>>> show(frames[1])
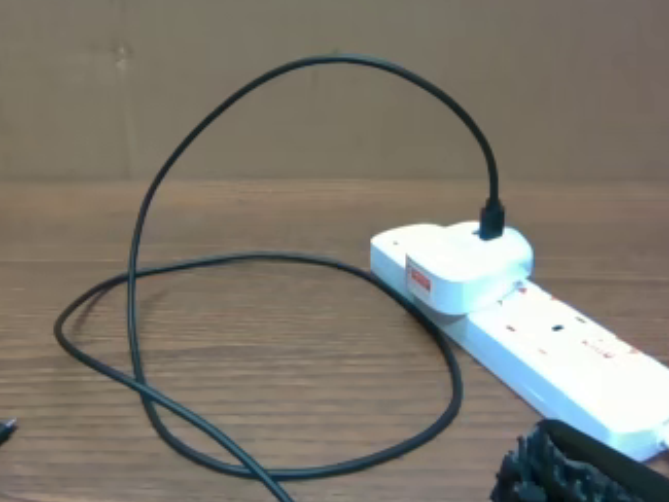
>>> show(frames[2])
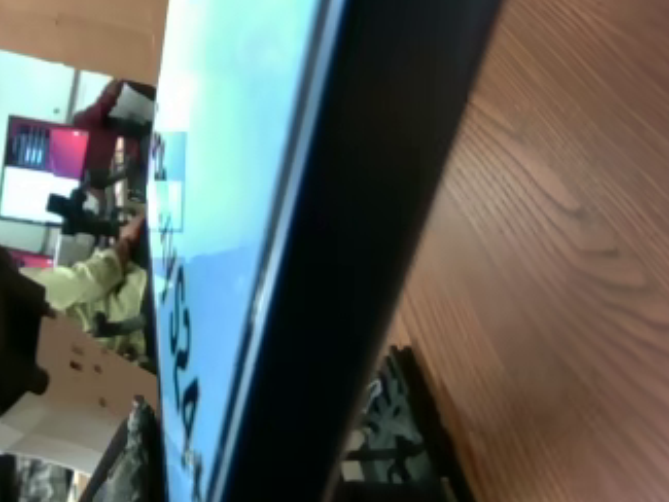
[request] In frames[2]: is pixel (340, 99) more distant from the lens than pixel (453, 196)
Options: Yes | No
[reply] No
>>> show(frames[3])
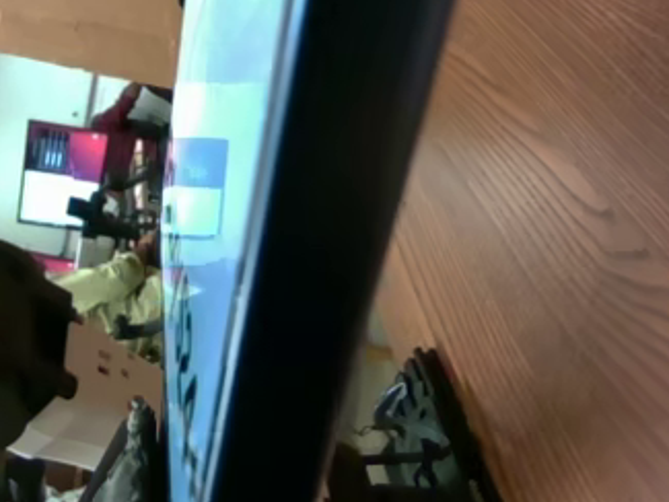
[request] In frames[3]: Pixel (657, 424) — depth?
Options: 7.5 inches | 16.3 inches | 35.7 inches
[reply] 16.3 inches
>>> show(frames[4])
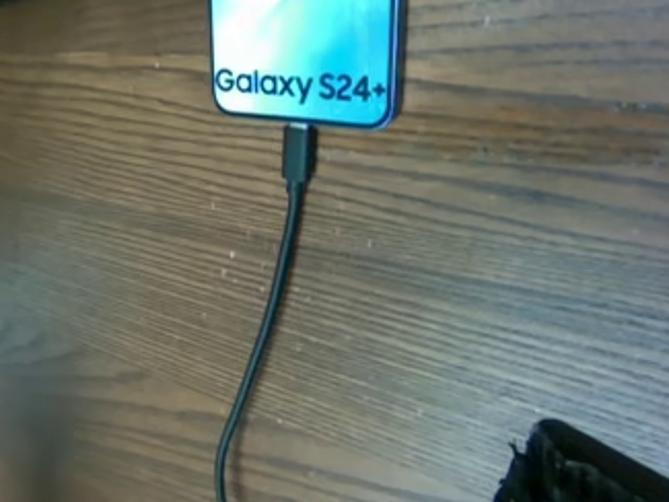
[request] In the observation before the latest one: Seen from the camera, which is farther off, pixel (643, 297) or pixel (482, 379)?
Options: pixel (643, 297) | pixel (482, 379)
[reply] pixel (482, 379)
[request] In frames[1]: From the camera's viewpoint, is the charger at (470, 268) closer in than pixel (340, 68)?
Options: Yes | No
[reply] Yes
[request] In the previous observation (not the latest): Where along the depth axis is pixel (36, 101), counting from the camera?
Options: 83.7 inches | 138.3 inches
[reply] 138.3 inches
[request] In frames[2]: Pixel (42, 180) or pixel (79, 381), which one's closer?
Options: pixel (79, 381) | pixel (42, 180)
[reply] pixel (79, 381)
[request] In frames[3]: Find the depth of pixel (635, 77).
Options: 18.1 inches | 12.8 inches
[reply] 18.1 inches
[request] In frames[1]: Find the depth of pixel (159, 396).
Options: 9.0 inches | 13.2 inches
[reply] 13.2 inches
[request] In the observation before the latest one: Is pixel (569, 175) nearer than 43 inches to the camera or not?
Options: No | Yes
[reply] Yes
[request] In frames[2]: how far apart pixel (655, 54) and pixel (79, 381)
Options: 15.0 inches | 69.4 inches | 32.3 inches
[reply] 15.0 inches
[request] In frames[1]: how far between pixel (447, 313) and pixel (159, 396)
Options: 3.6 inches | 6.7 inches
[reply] 6.7 inches
